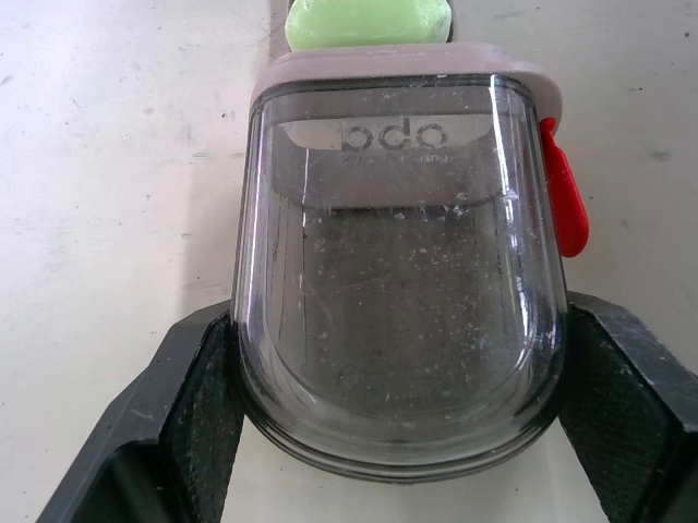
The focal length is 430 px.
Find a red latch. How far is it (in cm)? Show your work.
Location: (566, 204)
Edges: (554, 119), (577, 255)
Size in the image = √((577 − 554)² + (255 − 119)²) = 138 px
True size ≈ 3.3 cm
Distance from the camera = focal length × true size / size in the image = 430 × 3.3 / 138 = 10.3 cm
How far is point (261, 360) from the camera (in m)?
0.078
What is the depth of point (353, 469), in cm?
7.5
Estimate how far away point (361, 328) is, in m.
0.079
